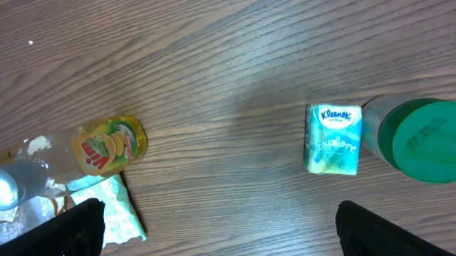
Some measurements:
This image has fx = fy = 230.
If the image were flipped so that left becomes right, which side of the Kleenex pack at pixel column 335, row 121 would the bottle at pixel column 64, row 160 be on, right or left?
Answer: right
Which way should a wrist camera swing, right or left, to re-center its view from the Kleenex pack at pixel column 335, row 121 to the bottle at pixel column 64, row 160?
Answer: left
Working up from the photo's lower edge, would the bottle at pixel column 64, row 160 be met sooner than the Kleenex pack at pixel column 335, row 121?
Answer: yes
